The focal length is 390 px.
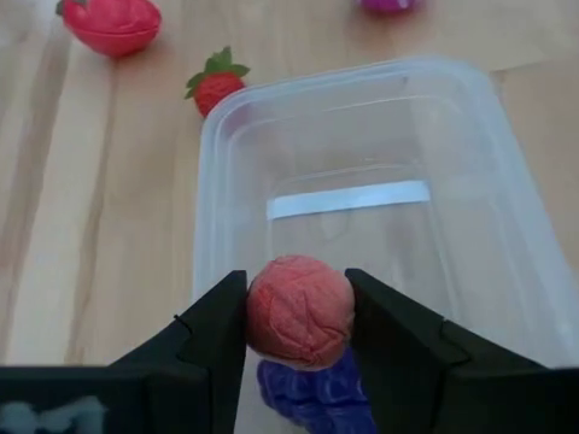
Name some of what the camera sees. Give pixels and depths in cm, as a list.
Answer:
- round reddish fruit (300,309): 8.8 cm

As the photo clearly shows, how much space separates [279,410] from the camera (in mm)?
140

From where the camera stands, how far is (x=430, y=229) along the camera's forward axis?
192 mm

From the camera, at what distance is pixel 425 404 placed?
65mm

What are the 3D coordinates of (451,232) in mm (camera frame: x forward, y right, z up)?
(190, 76, -7)

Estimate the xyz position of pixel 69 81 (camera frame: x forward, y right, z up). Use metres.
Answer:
(0.281, -0.166, 0.102)

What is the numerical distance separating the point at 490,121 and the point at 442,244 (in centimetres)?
6.0

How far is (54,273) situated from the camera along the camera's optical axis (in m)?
0.213

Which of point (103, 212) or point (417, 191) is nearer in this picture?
point (417, 191)

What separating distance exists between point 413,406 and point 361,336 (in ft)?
0.078

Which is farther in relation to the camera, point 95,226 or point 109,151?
point 109,151

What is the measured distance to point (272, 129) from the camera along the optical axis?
0.626 feet

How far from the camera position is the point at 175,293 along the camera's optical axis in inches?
7.78

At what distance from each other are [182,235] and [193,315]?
0.467 ft

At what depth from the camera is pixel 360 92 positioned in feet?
0.588

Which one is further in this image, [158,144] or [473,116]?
[158,144]

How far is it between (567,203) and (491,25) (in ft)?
0.390

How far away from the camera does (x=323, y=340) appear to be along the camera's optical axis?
87mm
